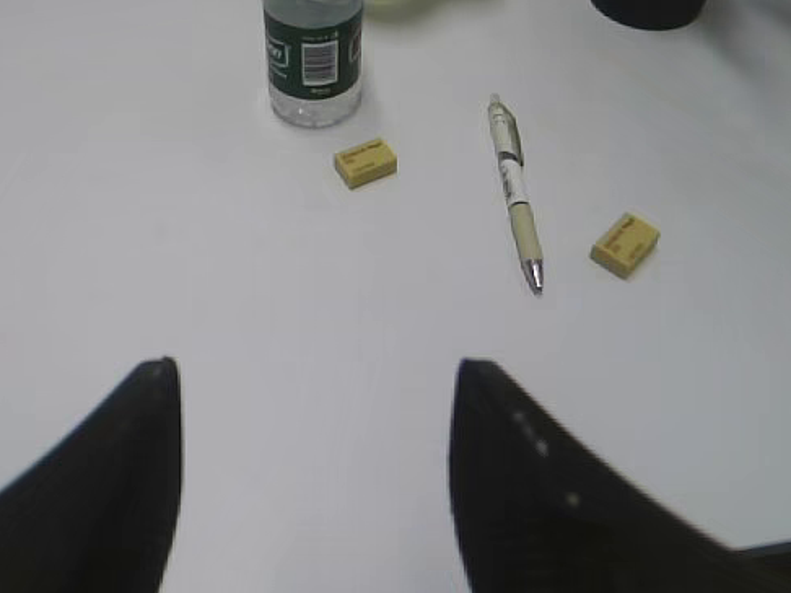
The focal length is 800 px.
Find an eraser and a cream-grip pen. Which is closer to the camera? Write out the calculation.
Eraser: pixel (627, 243), depth ~ 41.9 cm
Cream-grip pen: pixel (500, 118), depth ~ 48.9 cm
Depths: 41.9 < 48.9
Answer: eraser
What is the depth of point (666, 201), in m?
0.452
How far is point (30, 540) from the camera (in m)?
0.073
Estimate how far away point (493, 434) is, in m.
0.096
